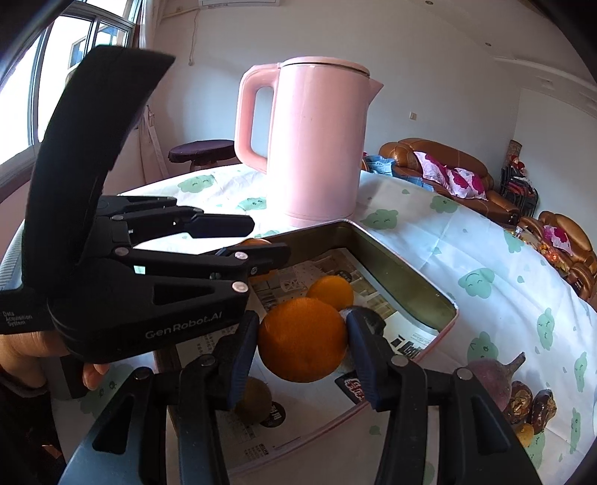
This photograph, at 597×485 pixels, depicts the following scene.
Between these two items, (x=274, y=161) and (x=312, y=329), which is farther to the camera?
(x=274, y=161)

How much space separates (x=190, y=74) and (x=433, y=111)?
9.254ft

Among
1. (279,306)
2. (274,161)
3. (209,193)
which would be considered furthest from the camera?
(209,193)

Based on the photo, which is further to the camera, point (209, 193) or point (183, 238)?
point (209, 193)

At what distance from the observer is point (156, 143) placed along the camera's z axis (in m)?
1.618

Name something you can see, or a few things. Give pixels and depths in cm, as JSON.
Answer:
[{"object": "tin", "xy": [407, 276], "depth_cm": 18.5}, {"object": "orange", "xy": [302, 341], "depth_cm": 10.1}]

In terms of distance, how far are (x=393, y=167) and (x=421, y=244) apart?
1.160 metres

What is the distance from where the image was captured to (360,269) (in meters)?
0.233

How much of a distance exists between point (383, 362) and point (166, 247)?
0.261 meters

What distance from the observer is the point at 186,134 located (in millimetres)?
1843

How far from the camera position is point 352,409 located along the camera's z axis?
0.286 feet

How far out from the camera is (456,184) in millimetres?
1959

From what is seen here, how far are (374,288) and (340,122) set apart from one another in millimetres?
191

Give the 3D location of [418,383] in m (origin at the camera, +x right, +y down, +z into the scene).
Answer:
(0.039, 0.043, 0.061)

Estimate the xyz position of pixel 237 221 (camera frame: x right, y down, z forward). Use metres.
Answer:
(-0.048, -0.026, 0.165)

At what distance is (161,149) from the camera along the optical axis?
6.062ft

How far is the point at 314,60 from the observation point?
0.616ft

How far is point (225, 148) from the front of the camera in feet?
5.345
